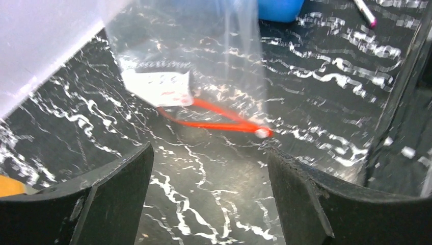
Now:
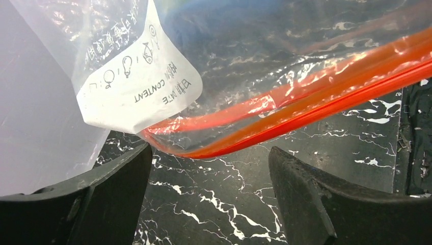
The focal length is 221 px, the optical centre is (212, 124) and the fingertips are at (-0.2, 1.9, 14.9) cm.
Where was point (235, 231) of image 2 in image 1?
[180, 224]
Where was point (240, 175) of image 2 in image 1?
[202, 170]
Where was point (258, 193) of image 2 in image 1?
[215, 193]
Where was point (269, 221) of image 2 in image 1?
[219, 224]
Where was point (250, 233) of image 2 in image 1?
[196, 230]
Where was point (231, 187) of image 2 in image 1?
[188, 178]
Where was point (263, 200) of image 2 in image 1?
[219, 201]
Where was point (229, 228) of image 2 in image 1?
[175, 220]
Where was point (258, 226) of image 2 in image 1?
[205, 226]
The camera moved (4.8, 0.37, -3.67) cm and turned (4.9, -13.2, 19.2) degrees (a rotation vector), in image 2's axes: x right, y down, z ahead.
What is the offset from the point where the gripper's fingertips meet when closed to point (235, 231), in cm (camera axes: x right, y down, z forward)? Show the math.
In image 1: (180, 224)
Lens distortion: small
Without the rotation = (180, 224) rotated by (-4.9, 13.2, -19.2) degrees = (270, 245)
Parallax in x = 270 − 235 = 35 px
Pixels from centre = 270 − 212 = 58 px
Depth = (focal length × move right − pixels from centre × move ahead) ÷ parallax = (221 × 4.8 − 58 × (-3.67)) ÷ 35 = (1060.8 − (-212.86)) ÷ 35 = 1273.66 ÷ 35 = 36.4 cm
Right of the camera = (x − centre x) × depth ÷ focal length = (235 − 212) × 36.4 ÷ 221 = 3.8 cm
Down from the camera = (y − centre y) × depth ÷ focal length = (231 − 124) × 36.4 ÷ 221 = 17.6 cm
Offset = (right, down, depth) − fingertips = (3.8, 17.6, 36.4) − (-0.2, 1.9, 14.9) = (4.0, 15.7, 21.5) cm
Between the fingers? no
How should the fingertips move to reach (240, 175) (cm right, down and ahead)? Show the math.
In image 1: (202, 170)
Lens distortion: small
Without the rotation = (202, 170) rotated by (-4.9, 13.2, -19.2) degrees = (273, 183)
Parallax in x = 273 − 240 = 33 px
Pixels from centre = 273 − 212 = 61 px
Depth = (focal length × move right − pixels from centre × move ahead) ÷ parallax = (221 × 4.8 − 61 × (-3.67)) ÷ 33 = (1060.8 − (-223.87)) ÷ 33 = 1284.67 ÷ 33 = 38.9 cm
Right of the camera = (x − centre x) × depth ÷ focal length = (240 − 212) × 38.9 ÷ 221 = 4.9 cm
Down from the camera = (y − centre y) × depth ÷ focal length = (175 − 124) × 38.9 ÷ 221 = 9.0 cm
Offset = (right, down, depth) − fingertips = (4.9, 9.0, 38.9) − (-0.2, 1.9, 14.9) = (5.1, 7.1, 24.0) cm
Between the fingers? no
